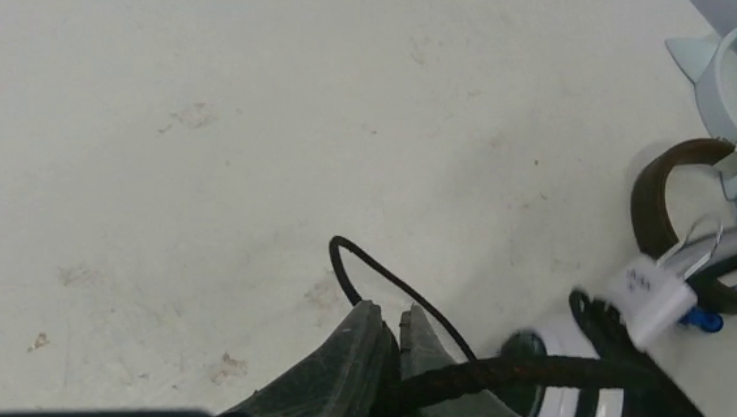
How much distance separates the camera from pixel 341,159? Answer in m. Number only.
0.392
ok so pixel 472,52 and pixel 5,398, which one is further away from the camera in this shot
pixel 472,52
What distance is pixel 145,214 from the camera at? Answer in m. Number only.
0.341
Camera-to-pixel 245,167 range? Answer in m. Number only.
0.370
